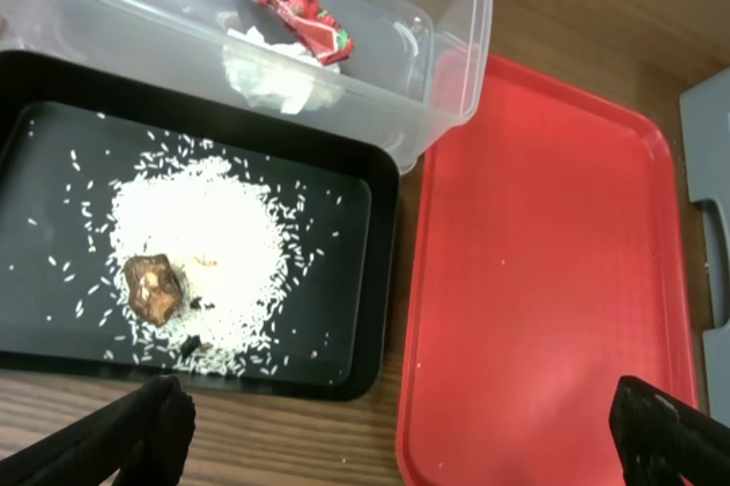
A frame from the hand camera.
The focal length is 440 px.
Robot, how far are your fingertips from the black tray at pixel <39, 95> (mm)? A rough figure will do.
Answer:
337 mm from the fingertips.
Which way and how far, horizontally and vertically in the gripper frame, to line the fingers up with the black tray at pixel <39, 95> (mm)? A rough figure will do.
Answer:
You'd move 242 mm to the left and 34 mm up.
